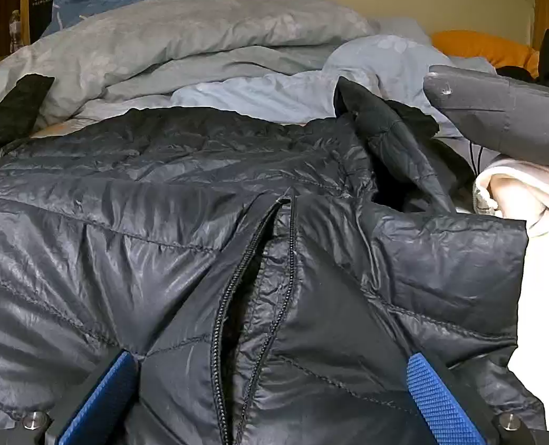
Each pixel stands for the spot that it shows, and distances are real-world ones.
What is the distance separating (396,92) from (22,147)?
0.61m

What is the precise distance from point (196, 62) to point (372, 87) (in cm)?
35.6

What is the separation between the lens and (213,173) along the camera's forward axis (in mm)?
243

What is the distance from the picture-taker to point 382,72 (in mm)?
549

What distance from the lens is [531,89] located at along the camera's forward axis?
17.8cm

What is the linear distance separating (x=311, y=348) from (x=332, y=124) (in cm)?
24.3

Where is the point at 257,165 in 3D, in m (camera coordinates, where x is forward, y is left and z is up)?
(0.241, 0.012, 0.043)

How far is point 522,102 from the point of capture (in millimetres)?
171

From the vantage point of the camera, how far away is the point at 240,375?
0.10 m

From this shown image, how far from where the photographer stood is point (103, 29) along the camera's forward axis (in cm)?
61.9

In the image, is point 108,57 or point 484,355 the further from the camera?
point 108,57

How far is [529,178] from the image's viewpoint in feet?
0.60

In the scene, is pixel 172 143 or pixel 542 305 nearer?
pixel 542 305

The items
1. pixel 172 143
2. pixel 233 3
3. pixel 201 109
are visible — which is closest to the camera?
pixel 172 143

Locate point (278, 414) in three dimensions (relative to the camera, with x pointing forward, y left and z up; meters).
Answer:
(0.092, -0.001, -0.062)

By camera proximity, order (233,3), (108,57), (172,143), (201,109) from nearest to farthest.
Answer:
(172,143) < (201,109) < (108,57) < (233,3)

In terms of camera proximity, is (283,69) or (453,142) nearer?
(453,142)

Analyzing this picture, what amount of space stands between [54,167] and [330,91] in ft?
1.38

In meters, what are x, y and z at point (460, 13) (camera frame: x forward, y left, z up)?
(0.814, -0.622, 0.741)

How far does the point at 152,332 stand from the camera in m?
0.13

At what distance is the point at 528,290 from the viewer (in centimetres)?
16.9

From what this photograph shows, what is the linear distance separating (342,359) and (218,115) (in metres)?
0.33

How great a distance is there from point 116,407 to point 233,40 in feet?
2.32
